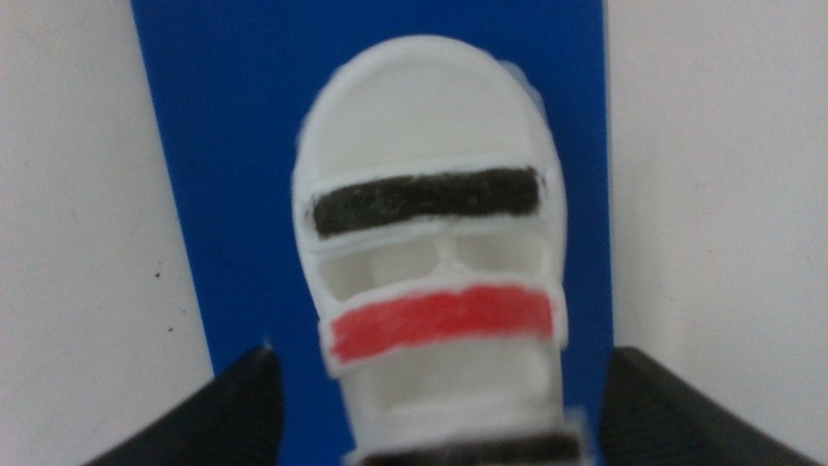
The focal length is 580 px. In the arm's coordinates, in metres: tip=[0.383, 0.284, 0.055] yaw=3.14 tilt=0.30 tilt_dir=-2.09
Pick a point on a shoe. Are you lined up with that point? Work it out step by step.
Shoe: at (434, 280)
Going straight down, the gripper lands at: (441, 393)
Gap right in the image ≈ -0.006 m
Gap up in the image ≈ 0.027 m
Image right, in the arm's axes = (cos(yaw), sin(yaw)) = (cos(3.14), sin(3.14)) = (-1.000, 0.002)
Image up, in the arm's axes = (-sin(yaw), cos(yaw)) = (-0.002, -1.000)
Move = gap right × image right + gap up × image up = -0.006 × (-1.000, 0.002) + 0.027 × (-0.002, -1.000) = (0.006, -0.027) m
New position = tip + move = (0.383, 0.284) + (0.006, -0.027) = (0.389, 0.257) m
Distance to move = √(0.006² + (-0.027)²) = 0.028 m
Lined up (within 0.02 m)? 0.028 ≥ 0.02, so no
